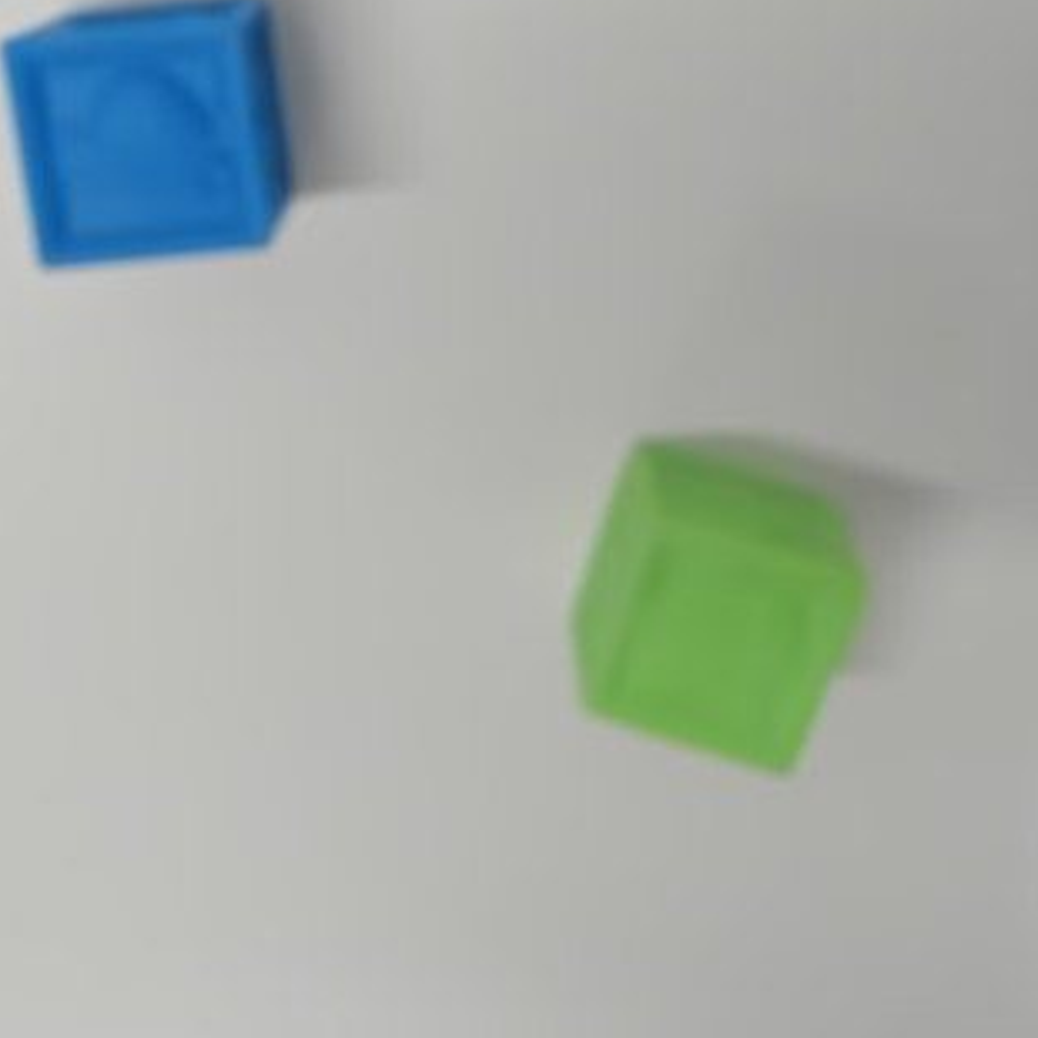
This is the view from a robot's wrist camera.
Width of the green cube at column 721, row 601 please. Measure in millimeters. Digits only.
68
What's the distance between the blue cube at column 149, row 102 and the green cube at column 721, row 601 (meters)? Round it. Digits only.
0.18
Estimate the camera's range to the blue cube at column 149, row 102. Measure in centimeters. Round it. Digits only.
38
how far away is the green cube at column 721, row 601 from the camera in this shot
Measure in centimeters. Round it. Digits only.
40
